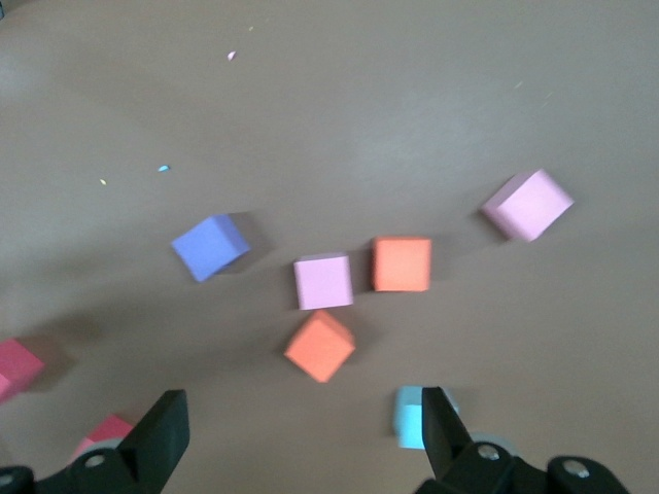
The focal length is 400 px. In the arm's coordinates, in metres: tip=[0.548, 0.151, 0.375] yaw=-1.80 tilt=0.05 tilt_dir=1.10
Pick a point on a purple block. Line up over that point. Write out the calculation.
Purple block: at (321, 275)
Where the gripper would land: (334, 270)
Error right in the picture ≈ -0.015 m
Error up in the picture ≈ -0.006 m
Picture right, in the arm's axes = (cos(yaw), sin(yaw)) = (cos(-1.80), sin(-1.80)) = (-0.227, -0.974)
Picture up, in the arm's axes = (-sin(yaw), cos(yaw)) = (0.974, -0.227)
Move = error right × picture right + error up × picture up = -0.015 × (-0.227, -0.974) + (-0.006) × (0.974, -0.227) = (-0.002, 0.016) m
Goal = tip + move = (0.548, 0.151) + (-0.002, 0.016) = (0.546, 0.167) m
Distance to move = √((-0.002)² + 0.016²) = 0.016 m
Lined up before the move (within 0.02 m)? 0.016 < 0.02, so yes
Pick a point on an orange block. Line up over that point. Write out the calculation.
Orange block: at (323, 342)
Where the gripper would land: (334, 270)
Error right in the picture ≈ -0.015 m
Error up in the picture ≈ -0.091 m
Picture right, in the arm's axes = (cos(yaw), sin(yaw)) = (cos(-1.80), sin(-1.80)) = (-0.227, -0.974)
Picture up, in the arm's axes = (-sin(yaw), cos(yaw)) = (0.974, -0.227)
Move = error right × picture right + error up × picture up = -0.015 × (-0.227, -0.974) + (-0.091) × (0.974, -0.227) = (-0.085, 0.035) m
Goal = tip + move = (0.548, 0.151) + (-0.085, 0.035) = (0.463, 0.186) m
Distance to move = √((-0.085)² + 0.035²) = 0.092 m
Lined up before the move (within 0.02 m)? 0.092 ≥ 0.02, so no
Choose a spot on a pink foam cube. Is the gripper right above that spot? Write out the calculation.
Pink foam cube: at (531, 201)
Where the gripper would land: (334, 270)
Error right in the picture ≈ 0.235 m
Error up in the picture ≈ 0.079 m
Picture right, in the arm's axes = (cos(yaw), sin(yaw)) = (cos(-1.80), sin(-1.80)) = (-0.227, -0.974)
Picture up, in the arm's axes = (-sin(yaw), cos(yaw)) = (0.974, -0.227)
Move = error right × picture right + error up × picture up = 0.235 × (-0.227, -0.974) + 0.079 × (0.974, -0.227) = (0.024, -0.247) m
Goal = tip + move = (0.548, 0.151) + (0.024, -0.247) = (0.572, -0.096) m
Distance to move = √(0.024² + (-0.247)²) = 0.248 m
Lined up (within 0.02 m)? 0.248 ≥ 0.02, so no
